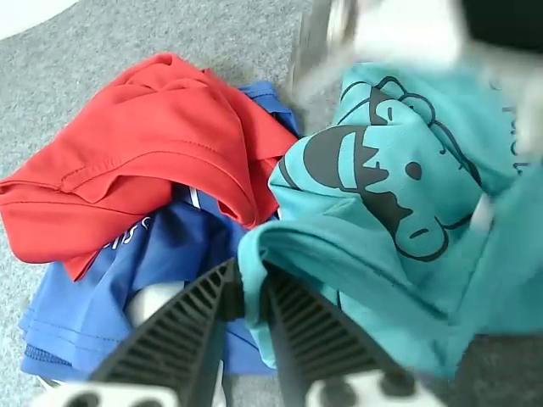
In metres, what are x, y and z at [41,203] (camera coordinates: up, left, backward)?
(0.000, 0.139, -0.234)

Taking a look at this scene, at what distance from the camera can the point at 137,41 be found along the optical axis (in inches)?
15.82

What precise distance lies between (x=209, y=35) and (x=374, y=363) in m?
0.346

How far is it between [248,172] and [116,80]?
0.431ft

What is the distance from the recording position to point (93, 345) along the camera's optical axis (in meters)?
0.200

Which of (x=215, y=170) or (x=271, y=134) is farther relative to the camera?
(x=271, y=134)

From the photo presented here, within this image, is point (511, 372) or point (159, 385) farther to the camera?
point (511, 372)

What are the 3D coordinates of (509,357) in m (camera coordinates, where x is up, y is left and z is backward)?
(-0.080, -0.125, -0.200)

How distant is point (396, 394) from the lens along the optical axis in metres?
0.073

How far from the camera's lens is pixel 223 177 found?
231 millimetres

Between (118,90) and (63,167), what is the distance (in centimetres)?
7.2

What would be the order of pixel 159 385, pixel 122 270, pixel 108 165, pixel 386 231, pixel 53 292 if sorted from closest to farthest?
pixel 159 385 < pixel 386 231 < pixel 122 270 < pixel 108 165 < pixel 53 292

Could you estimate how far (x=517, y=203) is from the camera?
0.191 m

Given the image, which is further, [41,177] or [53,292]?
[53,292]

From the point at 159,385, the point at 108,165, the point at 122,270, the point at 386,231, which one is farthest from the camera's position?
the point at 108,165

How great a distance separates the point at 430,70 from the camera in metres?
0.252

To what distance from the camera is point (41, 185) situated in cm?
23.2

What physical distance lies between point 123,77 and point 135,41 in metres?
0.138

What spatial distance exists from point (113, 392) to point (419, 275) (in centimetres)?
15.5

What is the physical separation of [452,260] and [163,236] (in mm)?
168

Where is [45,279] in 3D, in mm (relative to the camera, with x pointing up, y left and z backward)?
(-58, 173, -297)

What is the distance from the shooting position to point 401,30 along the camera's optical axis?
0.126 meters

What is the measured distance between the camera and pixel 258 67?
0.324 meters
